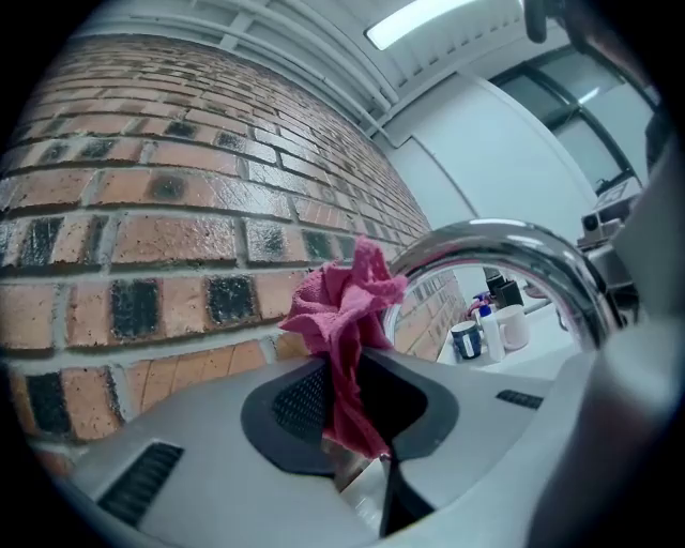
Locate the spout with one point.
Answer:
(503, 246)

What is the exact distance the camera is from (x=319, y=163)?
13.18 inches

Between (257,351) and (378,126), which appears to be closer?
(257,351)

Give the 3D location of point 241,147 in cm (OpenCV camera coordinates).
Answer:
(-15.9, -19.2, 18.7)

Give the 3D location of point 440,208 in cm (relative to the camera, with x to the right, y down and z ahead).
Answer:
(82.1, -54.6, 121.8)

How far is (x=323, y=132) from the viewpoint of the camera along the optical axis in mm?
473

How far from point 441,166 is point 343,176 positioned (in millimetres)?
1335

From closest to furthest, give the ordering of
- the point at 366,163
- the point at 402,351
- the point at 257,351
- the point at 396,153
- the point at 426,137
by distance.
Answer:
the point at 257,351 → the point at 402,351 → the point at 366,163 → the point at 426,137 → the point at 396,153

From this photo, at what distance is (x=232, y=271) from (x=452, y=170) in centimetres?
166.7

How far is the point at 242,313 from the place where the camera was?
0.123 meters

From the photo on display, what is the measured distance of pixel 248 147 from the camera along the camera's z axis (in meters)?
0.198

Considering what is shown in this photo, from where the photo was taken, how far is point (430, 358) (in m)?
0.333

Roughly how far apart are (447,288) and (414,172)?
46.94 inches

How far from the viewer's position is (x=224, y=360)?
0.098 metres

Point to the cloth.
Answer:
(345, 321)

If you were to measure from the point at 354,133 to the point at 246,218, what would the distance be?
3.896 ft

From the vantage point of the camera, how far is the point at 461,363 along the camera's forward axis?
0.339 m

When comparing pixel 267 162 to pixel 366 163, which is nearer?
pixel 267 162

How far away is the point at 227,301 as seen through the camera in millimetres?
118
